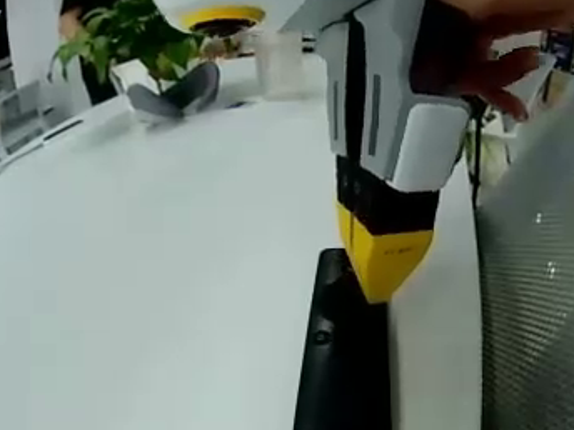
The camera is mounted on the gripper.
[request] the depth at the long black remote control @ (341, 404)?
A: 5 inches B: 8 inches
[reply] A
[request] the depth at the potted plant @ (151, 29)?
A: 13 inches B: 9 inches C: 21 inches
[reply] C
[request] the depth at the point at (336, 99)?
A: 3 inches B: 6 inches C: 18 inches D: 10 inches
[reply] B
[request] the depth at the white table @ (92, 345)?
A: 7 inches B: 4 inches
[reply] A
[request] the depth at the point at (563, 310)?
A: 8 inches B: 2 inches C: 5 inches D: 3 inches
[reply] C
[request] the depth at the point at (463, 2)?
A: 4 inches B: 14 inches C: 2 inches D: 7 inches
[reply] A
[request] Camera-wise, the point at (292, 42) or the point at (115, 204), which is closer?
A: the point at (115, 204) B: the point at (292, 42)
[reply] A
